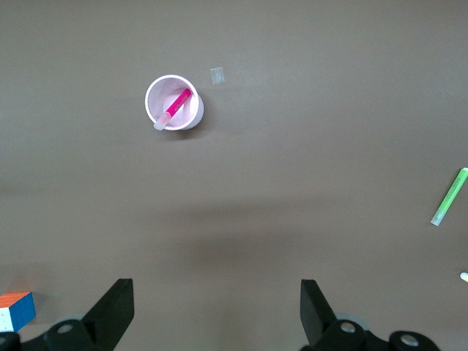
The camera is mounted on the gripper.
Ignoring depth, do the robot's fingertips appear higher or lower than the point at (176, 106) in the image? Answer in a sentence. In the image, the robot's fingertips appear lower than the point at (176, 106).
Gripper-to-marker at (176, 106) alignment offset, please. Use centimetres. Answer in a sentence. Move the gripper 9.6 centimetres to the left and 16.0 centimetres up.
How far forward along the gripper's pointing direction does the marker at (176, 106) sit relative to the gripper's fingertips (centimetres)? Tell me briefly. Still 35.1 centimetres.
